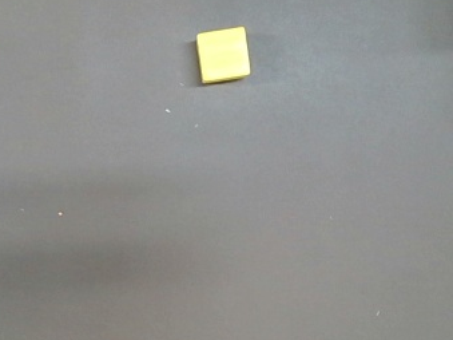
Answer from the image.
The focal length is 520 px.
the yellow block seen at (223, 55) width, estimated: 4.9 centimeters.
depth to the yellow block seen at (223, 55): 53.6 centimeters.
